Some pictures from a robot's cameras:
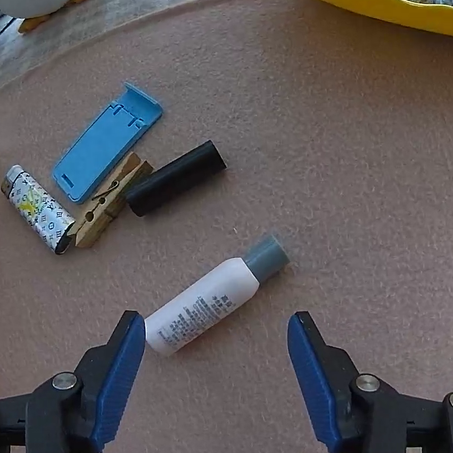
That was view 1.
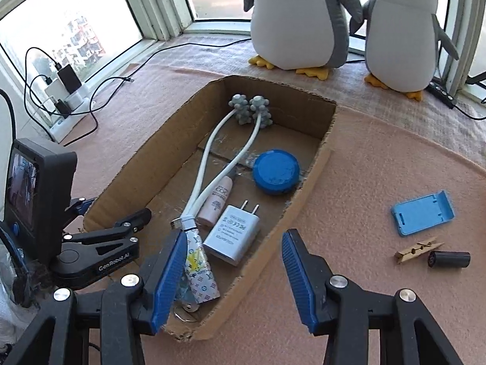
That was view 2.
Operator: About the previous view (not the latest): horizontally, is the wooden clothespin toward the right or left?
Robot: left
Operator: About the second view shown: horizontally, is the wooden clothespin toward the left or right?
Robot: right
